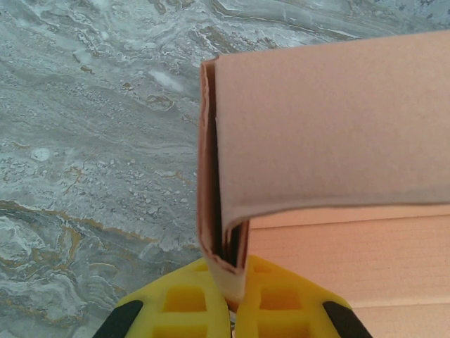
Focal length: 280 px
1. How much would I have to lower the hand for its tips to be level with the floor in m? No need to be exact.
0.09m.
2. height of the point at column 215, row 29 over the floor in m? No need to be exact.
0.00m.
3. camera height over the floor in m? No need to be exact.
0.19m.
